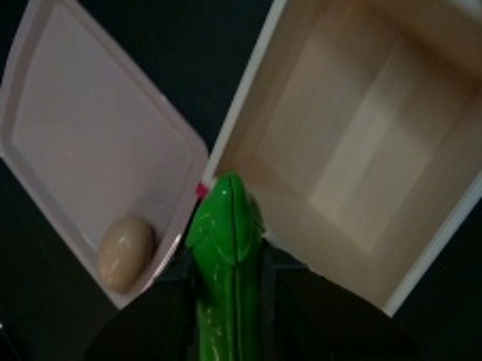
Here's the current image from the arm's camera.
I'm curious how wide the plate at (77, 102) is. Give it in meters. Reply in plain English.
The plate at (77, 102) has a width of 0.237 meters.
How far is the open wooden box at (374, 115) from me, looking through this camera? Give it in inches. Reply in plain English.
The range from the camera to the open wooden box at (374, 115) is 9.1 inches.
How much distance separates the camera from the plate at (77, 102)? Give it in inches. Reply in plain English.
The plate at (77, 102) has a depth from the camera of 12.9 inches.
